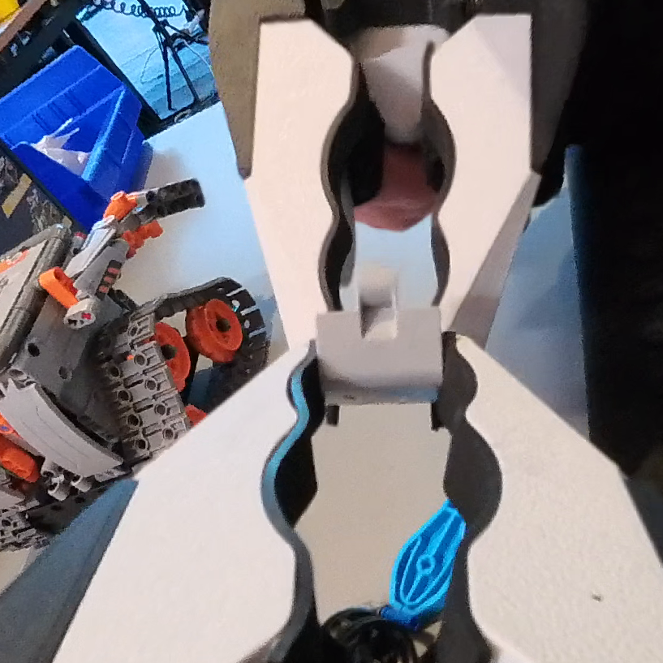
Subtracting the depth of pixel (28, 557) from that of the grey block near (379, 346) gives -24.6 cm.
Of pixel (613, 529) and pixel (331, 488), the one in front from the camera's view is pixel (613, 529).
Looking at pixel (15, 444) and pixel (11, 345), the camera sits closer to pixel (11, 345).
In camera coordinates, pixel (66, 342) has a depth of 29.9 cm.
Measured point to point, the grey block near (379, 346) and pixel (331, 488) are 17.3 cm apart.
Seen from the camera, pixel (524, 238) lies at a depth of 33.0 cm.
